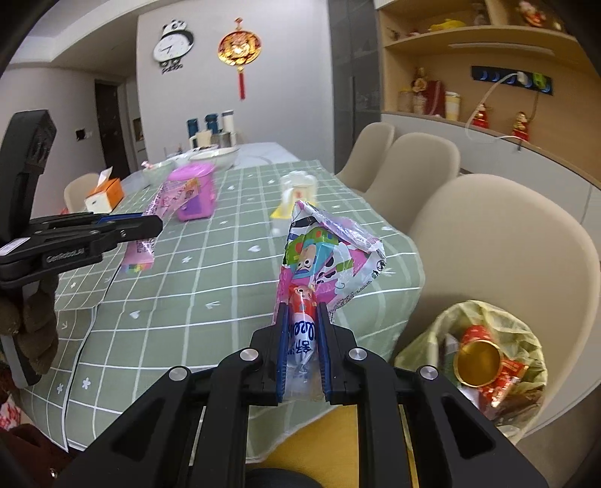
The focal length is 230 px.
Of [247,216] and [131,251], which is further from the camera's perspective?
[247,216]

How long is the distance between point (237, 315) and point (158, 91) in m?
2.29

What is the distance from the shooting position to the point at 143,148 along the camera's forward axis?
10.972ft

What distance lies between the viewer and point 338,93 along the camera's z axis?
66.59 inches

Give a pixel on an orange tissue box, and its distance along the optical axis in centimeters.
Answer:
(105,193), 47.8 centimeters

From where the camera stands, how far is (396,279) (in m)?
0.25

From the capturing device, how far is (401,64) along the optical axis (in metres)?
1.00

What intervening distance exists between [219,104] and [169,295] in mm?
2068

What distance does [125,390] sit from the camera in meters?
0.14

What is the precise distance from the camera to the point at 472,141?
25.73 inches

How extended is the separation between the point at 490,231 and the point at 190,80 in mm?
2297

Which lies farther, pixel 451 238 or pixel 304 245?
pixel 451 238

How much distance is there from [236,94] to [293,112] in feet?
1.82

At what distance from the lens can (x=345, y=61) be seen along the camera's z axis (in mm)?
1391

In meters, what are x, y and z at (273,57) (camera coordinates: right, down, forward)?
(-0.252, -1.746, 1.516)

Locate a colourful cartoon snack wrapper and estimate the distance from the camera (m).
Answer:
(322, 255), 0.129 m

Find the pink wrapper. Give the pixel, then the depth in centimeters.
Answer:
(140, 251), 16.6 centimeters

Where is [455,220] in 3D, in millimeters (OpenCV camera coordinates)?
(238, -50, 301)

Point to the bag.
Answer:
[522,335]

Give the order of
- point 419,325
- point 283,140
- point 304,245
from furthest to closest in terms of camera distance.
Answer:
point 283,140, point 419,325, point 304,245

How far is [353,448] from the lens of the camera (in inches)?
9.62
